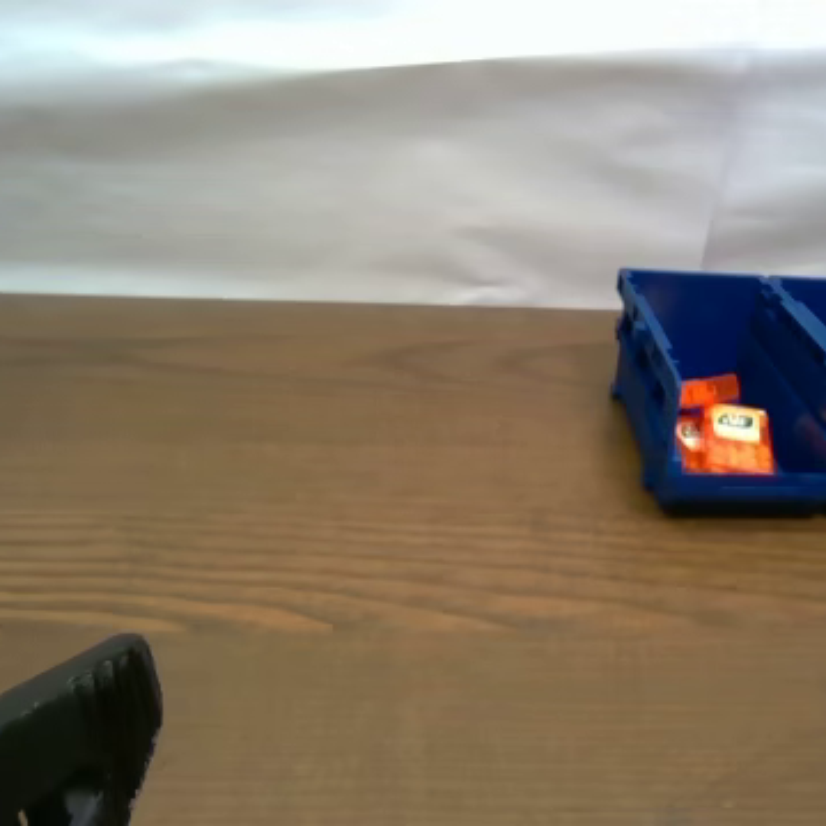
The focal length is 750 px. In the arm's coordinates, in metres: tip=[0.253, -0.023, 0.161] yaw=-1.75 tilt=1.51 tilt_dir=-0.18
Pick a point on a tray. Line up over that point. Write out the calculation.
Tray: pixel (703, 322)
Going straight down, the gripper lands: below the image
Offset right in the image ≈ 0.117 m
Offset up in the image ≈ 0.404 m
Image right, in the arm's axes = (cos(yaw), sin(yaw)) = (cos(-1.75), sin(-1.75)) = (-0.178, -0.984)
Image up, in the arm's axes = (-sin(yaw), cos(yaw)) = (0.984, -0.178)
Move = offset right × image right + offset up × image up = 0.117 × (-0.178, -0.984) + 0.404 × (0.984, -0.178) = (0.377, -0.187) m
Goal = tip + move = (0.253, -0.023) + (0.377, -0.187) = (0.630, -0.210) m
Length of the move = √(0.377² + (-0.187)²) = 0.421 m
Lined up before the move (within 0.02 m)? 0.421 ≥ 0.02, so no
